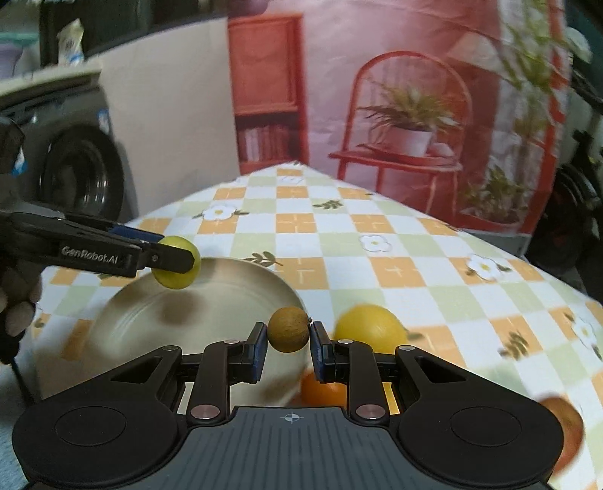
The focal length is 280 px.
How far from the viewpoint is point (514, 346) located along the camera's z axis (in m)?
0.205

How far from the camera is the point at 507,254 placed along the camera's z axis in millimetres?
329

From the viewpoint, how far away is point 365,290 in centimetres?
28.4

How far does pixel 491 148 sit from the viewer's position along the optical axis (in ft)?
2.389

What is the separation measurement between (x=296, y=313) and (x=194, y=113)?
1.130 m

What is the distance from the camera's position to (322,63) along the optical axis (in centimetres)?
63.0

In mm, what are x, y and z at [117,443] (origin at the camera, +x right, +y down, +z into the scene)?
(-35, 37, 40)

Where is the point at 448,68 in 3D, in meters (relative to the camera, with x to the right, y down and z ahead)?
(0.483, -0.588, 0.590)

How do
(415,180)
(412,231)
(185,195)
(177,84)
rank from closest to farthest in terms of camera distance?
(412,231) → (415,180) → (177,84) → (185,195)

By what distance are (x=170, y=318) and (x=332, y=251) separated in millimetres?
201

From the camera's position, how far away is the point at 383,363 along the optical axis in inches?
3.43

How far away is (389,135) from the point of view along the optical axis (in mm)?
753

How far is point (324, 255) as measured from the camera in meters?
0.334

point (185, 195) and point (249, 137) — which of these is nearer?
point (249, 137)

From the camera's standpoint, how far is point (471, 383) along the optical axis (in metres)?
0.061

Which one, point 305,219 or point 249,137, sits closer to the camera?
point 305,219

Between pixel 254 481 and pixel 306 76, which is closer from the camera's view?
pixel 254 481

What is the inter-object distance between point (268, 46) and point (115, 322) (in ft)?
2.474

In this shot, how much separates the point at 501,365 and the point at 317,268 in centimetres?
22.3

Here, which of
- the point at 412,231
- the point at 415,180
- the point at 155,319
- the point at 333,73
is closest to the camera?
the point at 155,319

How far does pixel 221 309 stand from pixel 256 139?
657mm

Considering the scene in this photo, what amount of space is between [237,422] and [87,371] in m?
0.200

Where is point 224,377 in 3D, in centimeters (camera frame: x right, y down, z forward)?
(-1.8, 3.2, 7.4)
